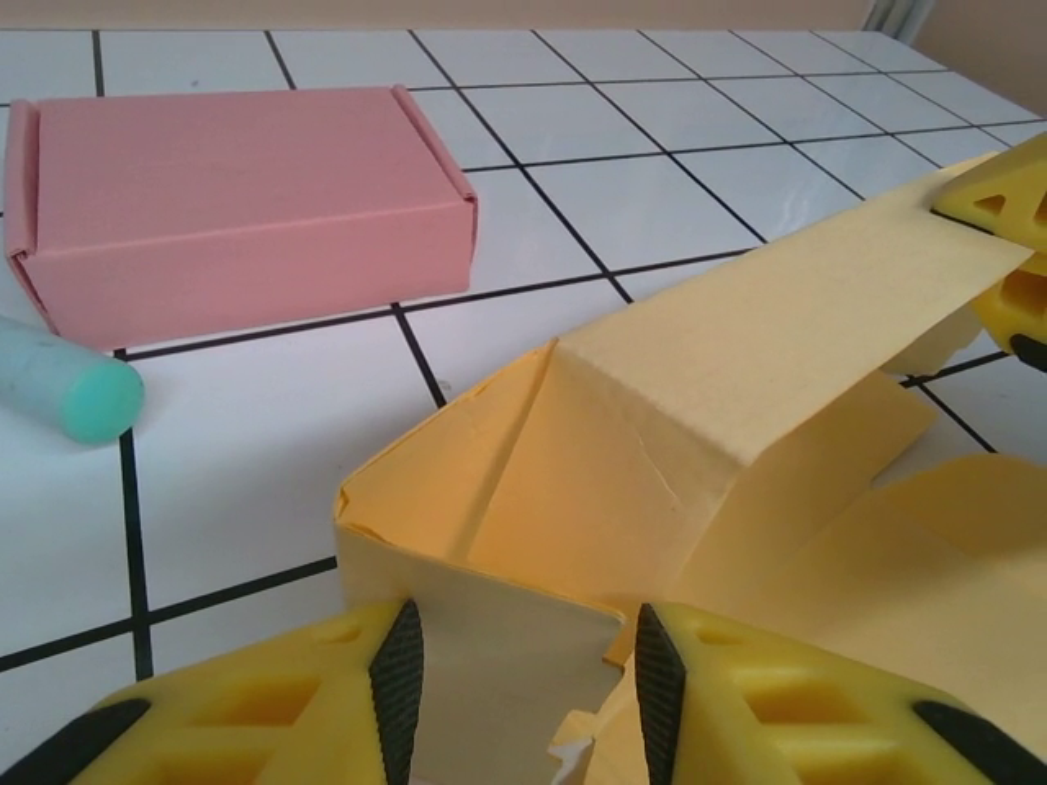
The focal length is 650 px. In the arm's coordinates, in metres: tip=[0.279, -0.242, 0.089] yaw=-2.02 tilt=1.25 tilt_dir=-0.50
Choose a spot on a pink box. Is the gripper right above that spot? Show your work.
Pink box: at (231, 197)
Spot straight below the gripper: (530, 631)
Gap right in the image ≈ -0.100 m
Gap up in the image ≈ 0.167 m
Image right, in the arm's axes = (cos(yaw), sin(yaw)) = (cos(-2.02), sin(-2.02)) = (-0.434, -0.901)
Image up, in the arm's axes = (-sin(yaw), cos(yaw)) = (0.901, -0.434)
Move = gap right × image right + gap up × image up = -0.100 × (-0.434, -0.901) + 0.167 × (0.901, -0.434) = (0.194, 0.018) m
Target = tip + move = (0.279, -0.242) + (0.194, 0.018) = (0.473, -0.224) m
Distance to move = √(0.194² + 0.018²) = 0.195 m
Lined up (within 0.02 m)? 0.195 ≥ 0.02, so no
